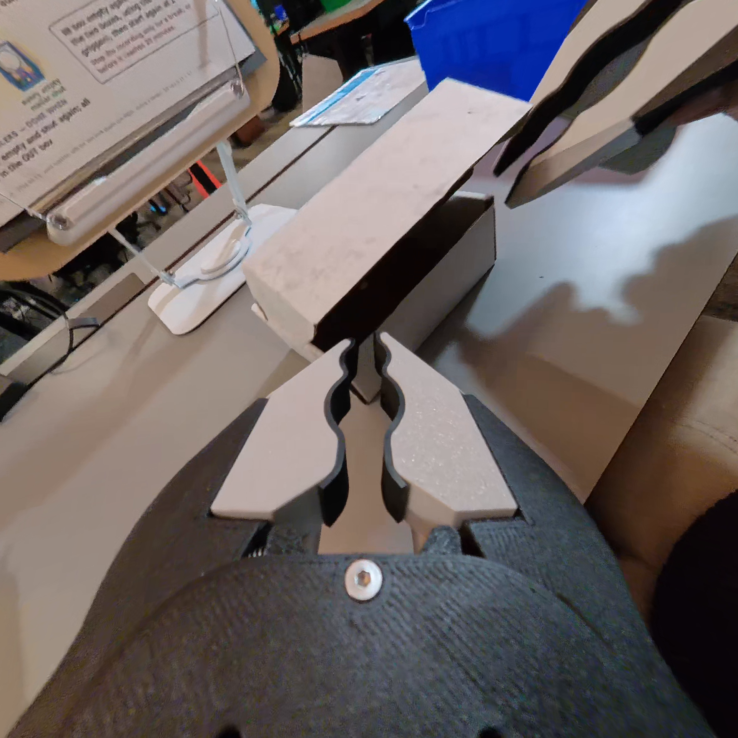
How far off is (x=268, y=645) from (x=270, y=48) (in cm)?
44.5

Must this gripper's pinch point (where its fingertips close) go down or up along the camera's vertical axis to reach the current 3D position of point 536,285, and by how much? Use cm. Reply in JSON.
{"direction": "up", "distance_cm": 4.4}

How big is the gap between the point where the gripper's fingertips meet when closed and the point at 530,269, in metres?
0.15

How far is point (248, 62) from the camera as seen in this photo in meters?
0.29

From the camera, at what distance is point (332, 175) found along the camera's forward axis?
0.45 metres

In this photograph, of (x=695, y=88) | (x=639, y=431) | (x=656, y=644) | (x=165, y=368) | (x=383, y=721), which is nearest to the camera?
(x=383, y=721)

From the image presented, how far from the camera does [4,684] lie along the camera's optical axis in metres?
0.20

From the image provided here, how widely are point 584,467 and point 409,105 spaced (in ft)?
1.91

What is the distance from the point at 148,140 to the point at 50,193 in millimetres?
86

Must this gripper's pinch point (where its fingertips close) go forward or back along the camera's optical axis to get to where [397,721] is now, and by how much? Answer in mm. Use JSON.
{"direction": "back", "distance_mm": 115}

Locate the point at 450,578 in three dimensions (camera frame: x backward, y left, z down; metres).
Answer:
(-0.050, -0.013, 0.034)

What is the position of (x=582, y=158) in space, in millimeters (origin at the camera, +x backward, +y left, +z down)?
(-153, -105, -104)

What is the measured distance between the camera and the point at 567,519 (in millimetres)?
63

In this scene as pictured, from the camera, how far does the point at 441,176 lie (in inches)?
5.44

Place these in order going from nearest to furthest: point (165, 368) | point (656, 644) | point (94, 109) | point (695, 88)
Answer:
point (695, 88)
point (656, 644)
point (94, 109)
point (165, 368)

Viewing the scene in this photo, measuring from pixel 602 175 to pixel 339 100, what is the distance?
0.62 m

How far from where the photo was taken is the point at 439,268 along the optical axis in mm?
191

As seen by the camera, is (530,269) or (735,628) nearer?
(735,628)

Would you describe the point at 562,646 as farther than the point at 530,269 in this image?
No

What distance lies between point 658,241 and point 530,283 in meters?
0.08

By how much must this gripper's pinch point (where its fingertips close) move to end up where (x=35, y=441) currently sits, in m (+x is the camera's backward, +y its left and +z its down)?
(-0.199, 0.379, 0.097)

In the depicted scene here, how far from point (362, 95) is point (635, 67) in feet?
2.11

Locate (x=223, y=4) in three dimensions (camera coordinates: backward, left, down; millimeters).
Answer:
(-277, 130, -326)

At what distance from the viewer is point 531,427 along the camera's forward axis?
0.550ft

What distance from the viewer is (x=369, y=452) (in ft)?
0.64

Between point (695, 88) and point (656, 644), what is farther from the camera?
point (656, 644)

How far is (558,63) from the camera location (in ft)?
0.53
